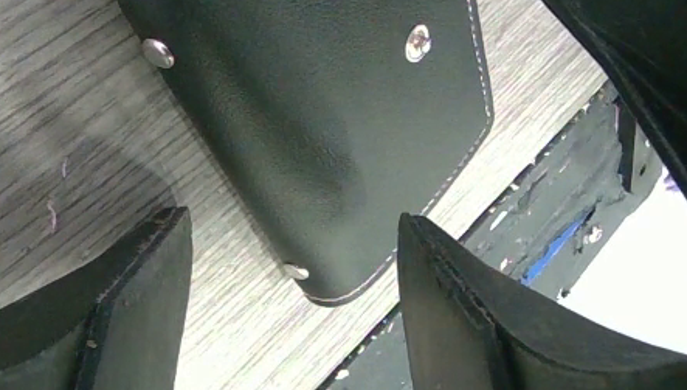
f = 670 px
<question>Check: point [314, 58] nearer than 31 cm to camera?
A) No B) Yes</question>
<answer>B</answer>
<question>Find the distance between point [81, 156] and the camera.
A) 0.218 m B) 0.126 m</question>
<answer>B</answer>
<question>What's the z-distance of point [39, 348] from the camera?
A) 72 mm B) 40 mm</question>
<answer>A</answer>
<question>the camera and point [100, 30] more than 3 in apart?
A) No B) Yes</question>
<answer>B</answer>
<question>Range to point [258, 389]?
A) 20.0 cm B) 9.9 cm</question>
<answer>A</answer>
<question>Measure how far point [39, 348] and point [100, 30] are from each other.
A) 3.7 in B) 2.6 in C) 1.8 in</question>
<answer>B</answer>
